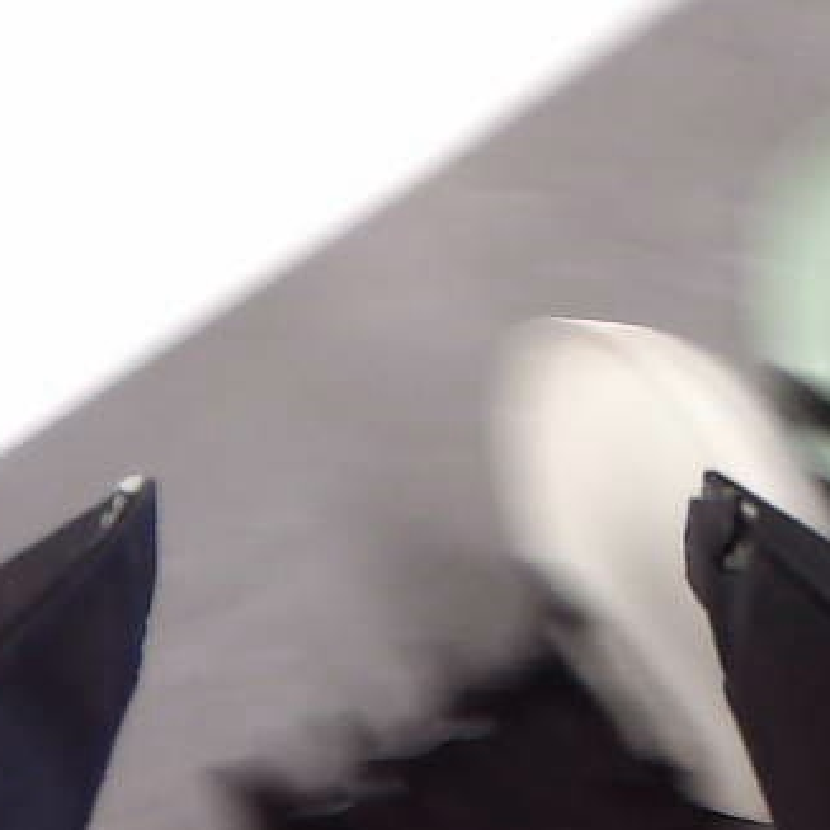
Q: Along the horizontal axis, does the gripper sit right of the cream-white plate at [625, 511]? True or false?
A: False.
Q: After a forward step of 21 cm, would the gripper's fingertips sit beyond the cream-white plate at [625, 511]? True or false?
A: False.
